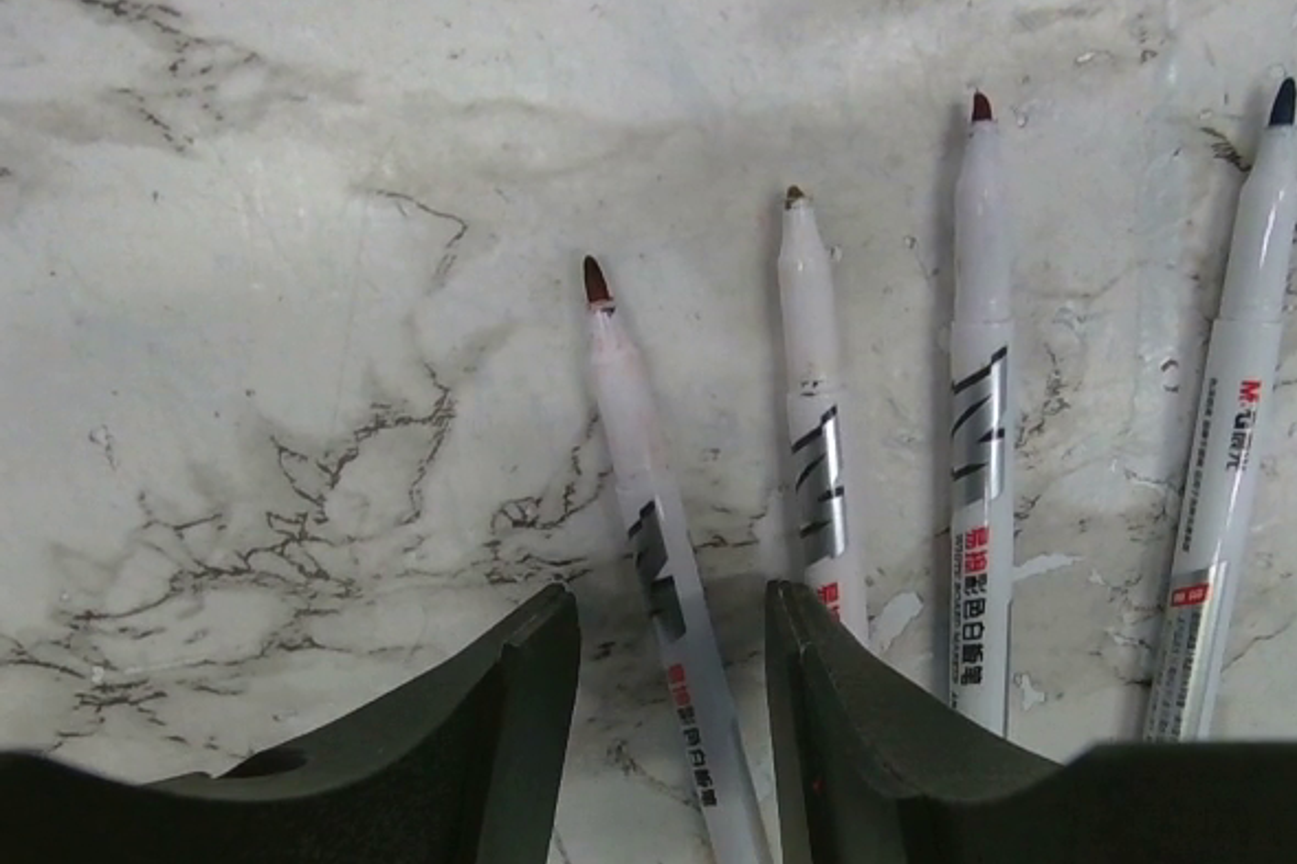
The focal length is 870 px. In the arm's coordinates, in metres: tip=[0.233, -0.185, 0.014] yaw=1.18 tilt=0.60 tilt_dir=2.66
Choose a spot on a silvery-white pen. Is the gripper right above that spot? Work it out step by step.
Silvery-white pen: at (1243, 350)
Where the gripper would land: (670, 600)
Gap right in the picture ≈ 0.094 m
Gap up in the picture ≈ 0.043 m
Picture right, in the arm's axes = (cos(yaw), sin(yaw)) = (cos(1.18), sin(1.18)) = (0.381, 0.925)
Picture up, in the arm's axes = (-sin(yaw), cos(yaw)) = (-0.925, 0.381)
Move = gap right · picture right + gap up · picture up = 0.094 · (0.381, 0.925) + 0.043 · (-0.925, 0.381) = (-0.004, 0.103) m
New position = tip + move = (0.233, -0.185) + (-0.004, 0.103) = (0.229, -0.082) m
Distance to move = √((-0.004)² + 0.103²) = 0.103 m
Lined up (within 0.02 m)? 0.103 ≥ 0.02, so no
